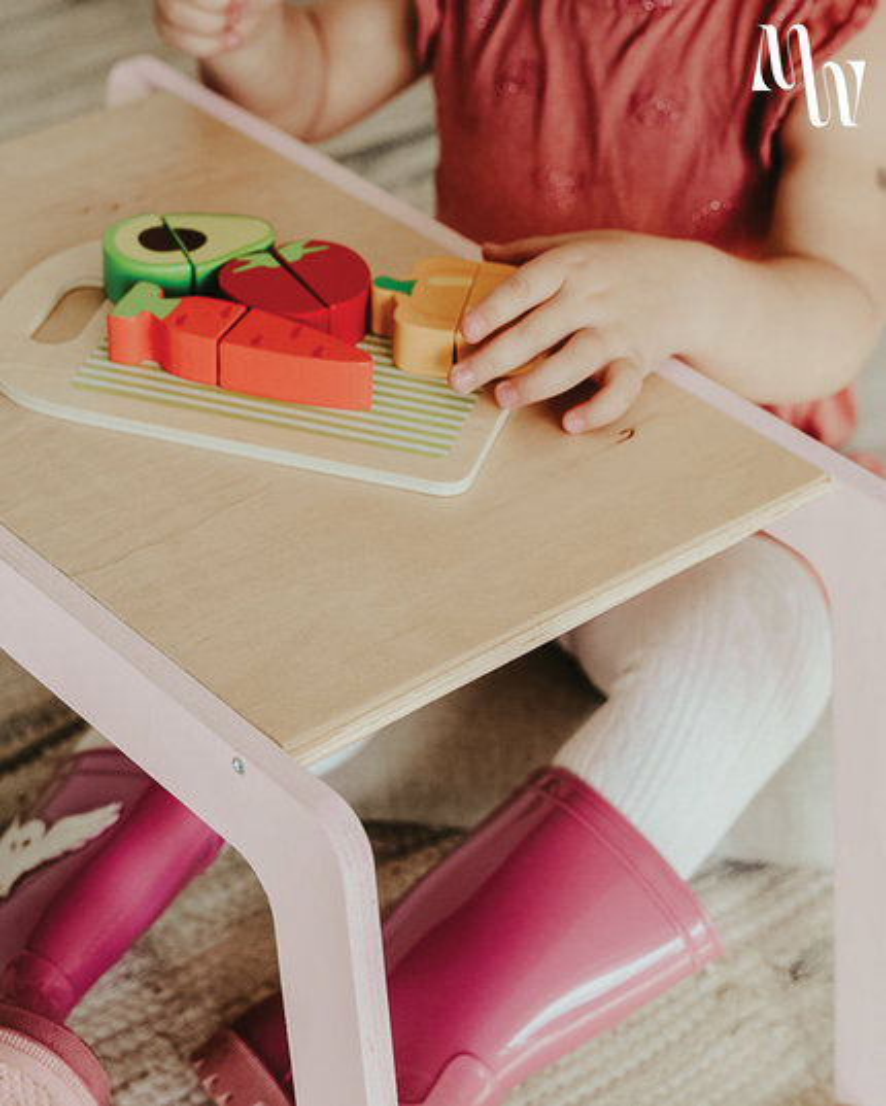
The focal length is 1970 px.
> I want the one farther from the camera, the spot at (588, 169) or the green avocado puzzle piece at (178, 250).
The spot at (588, 169) lies farther out.
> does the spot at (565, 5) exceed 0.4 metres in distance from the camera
Yes.
